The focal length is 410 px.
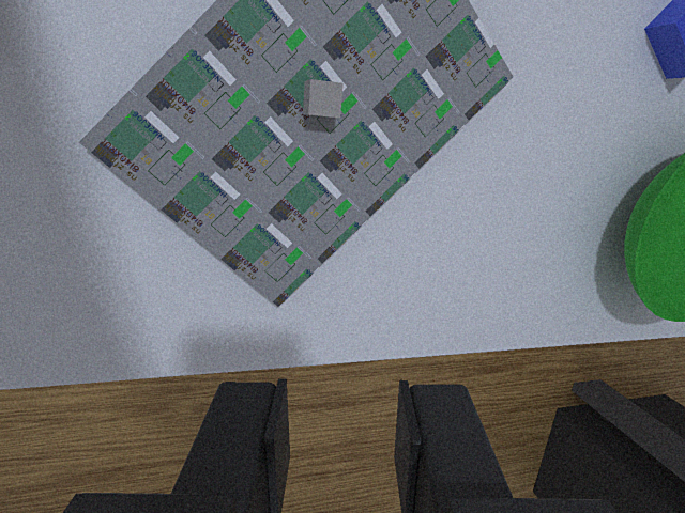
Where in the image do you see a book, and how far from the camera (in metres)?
[277, 159], 0.274 metres

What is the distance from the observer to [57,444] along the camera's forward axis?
0.99 m

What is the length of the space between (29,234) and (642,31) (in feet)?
1.56

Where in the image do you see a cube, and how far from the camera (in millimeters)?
[322, 98], 250 millimeters

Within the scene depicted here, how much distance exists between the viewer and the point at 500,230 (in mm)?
355

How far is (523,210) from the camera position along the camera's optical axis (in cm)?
35.4

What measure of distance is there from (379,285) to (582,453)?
1371 millimetres

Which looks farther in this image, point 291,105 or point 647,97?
point 647,97

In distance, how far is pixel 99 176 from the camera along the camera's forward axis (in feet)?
0.86

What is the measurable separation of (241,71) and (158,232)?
12.0cm

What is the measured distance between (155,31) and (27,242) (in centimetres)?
15.5

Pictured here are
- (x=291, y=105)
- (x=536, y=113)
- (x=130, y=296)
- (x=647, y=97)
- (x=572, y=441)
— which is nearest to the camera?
(x=291, y=105)

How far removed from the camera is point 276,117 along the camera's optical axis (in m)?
0.27

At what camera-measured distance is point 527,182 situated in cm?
34.6

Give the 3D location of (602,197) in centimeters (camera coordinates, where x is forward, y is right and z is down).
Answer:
(37.2, 23.5, -5.4)

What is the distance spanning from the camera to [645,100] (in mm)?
351

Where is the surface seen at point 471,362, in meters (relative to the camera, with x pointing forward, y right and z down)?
(1.254, 0.393, 0.325)

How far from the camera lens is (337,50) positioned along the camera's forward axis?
0.859ft

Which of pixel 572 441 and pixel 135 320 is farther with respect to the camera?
pixel 572 441
